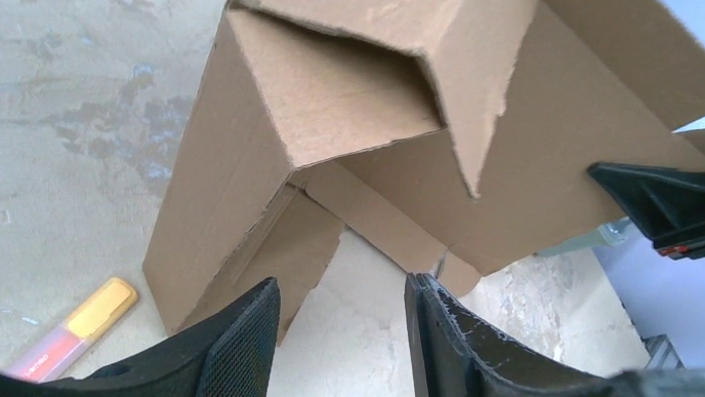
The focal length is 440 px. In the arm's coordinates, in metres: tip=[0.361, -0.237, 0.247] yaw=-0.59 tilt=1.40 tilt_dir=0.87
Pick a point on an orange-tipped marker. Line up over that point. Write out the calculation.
Orange-tipped marker: pixel (85, 326)
Going straight down, the gripper lands at: (191, 376)
Gap right in the picture ≈ -0.074 m
Gap up in the picture ≈ 0.021 m
Picture right, in the arm's axes = (cos(yaw), sin(yaw)) = (cos(-0.59), sin(-0.59)) = (0.831, -0.556)
Picture up, in the arm's axes = (-sin(yaw), cos(yaw)) = (0.556, 0.831)
Move = gap right × picture right + gap up × picture up = -0.074 × (0.831, -0.556) + 0.021 × (0.556, 0.831) = (-0.050, 0.059) m
New position = tip + move = (0.361, -0.237) + (-0.050, 0.059) = (0.311, -0.178) m
Length of the move = √((-0.050)² + 0.059²) = 0.077 m
Lined up before the move (within 0.02 m)? 0.077 ≥ 0.02, so no
